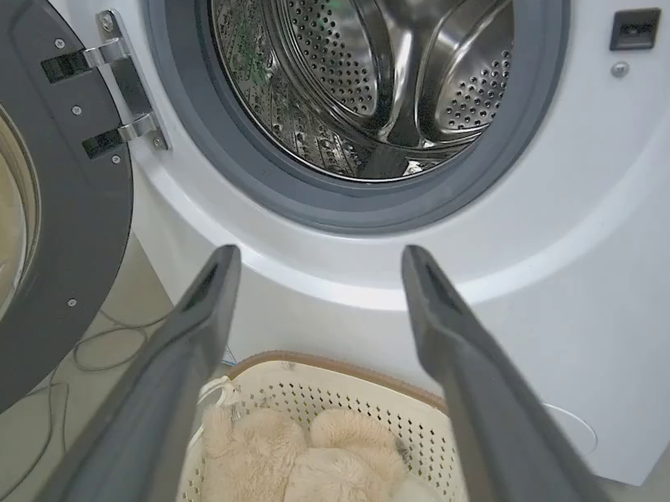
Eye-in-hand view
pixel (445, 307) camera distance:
3.6 in.
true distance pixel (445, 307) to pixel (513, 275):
11.1 in.
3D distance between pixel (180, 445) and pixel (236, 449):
16.5 in.
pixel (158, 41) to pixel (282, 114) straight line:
13.4 in.
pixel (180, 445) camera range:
2.7 in.
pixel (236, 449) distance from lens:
17.2 in.
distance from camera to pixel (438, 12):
22.8 in.
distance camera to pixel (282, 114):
26.8 in.
